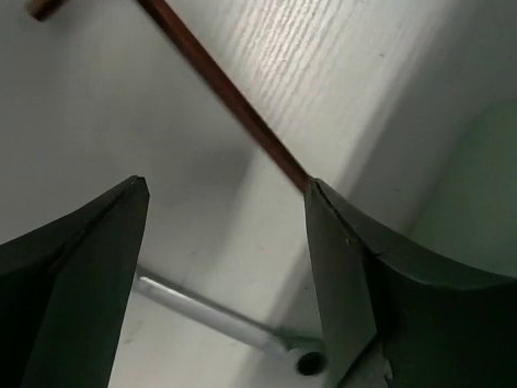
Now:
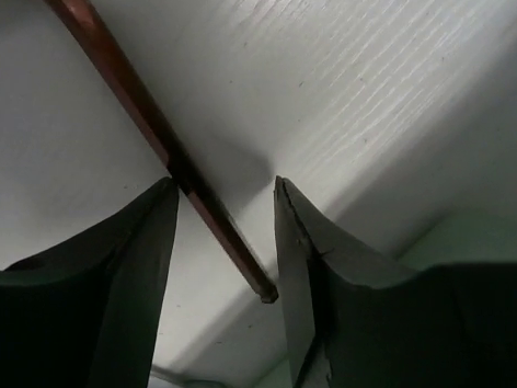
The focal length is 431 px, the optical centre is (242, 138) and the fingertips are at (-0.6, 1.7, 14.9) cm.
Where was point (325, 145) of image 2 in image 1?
[349, 65]
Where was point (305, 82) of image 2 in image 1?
[315, 14]
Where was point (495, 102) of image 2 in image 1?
out of view
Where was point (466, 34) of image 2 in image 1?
out of view
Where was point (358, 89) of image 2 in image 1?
[362, 11]
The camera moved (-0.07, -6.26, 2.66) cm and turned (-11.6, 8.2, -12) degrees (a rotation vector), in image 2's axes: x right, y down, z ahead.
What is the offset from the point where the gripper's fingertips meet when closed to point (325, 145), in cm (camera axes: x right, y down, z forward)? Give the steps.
Match in image 1: (349, 65)
Lens distortion: small
With the camera's turn undone = (349, 65) rotated by (11.6, -8.2, 12) degrees = (312, -7)
Disparity in y = -7 - 145 = -152 px
Pixels from centre = -7 - 138 = -145 px
Depth = (focal length * move down - pixels from centre * move ahead) / disparity = (431 * (-6.26) - (-145) * 2.66) / (-152) = (-2698.06 - (-385.7)) / (-152) = -2312.36 / (-152) = 15.2 cm
Right of the camera = (x - centre x) * depth / focal length = (325 - 242) * 15.2 / 431 = 2.9 cm
Down from the camera = (y - centre y) * depth / focal length = (145 - 138) * 15.2 / 431 = 0.2 cm
From the fingertips = (right, down, depth) - fingertips = (2.9, 0.2, 15.2) - (-0.6, 1.7, 14.9) = (3.5, -1.5, 0.3) cm
Between the fingers? maybe
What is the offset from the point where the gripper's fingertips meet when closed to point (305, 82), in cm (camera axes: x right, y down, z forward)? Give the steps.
Match in image 1: (315, 14)
Lens distortion: small
With the camera's turn undone = (315, 14) rotated by (11.6, -8.2, 12) degrees = (291, -71)
Disparity in y = -71 - 82 = -153 px
Pixels from centre = -71 - 138 = -209 px
Depth = (focal length * move down - pixels from centre * move ahead) / disparity = (431 * (-6.26) - (-209) * 2.66) / (-153) = (-2698.06 - (-555.94)) / (-153) = -2142.12 / (-153) = 14.0 cm
Right of the camera = (x - centre x) * depth / focal length = (305 - 242) * 14.0 / 431 = 2.0 cm
Down from the camera = (y - centre y) * depth / focal length = (82 - 138) * 14.0 / 431 = -1.8 cm
From the fingertips = (right, down, depth) - fingertips = (2.0, -1.8, 14.0) - (-0.6, 1.7, 14.9) = (2.6, -3.5, -0.9) cm
Between the fingers? no
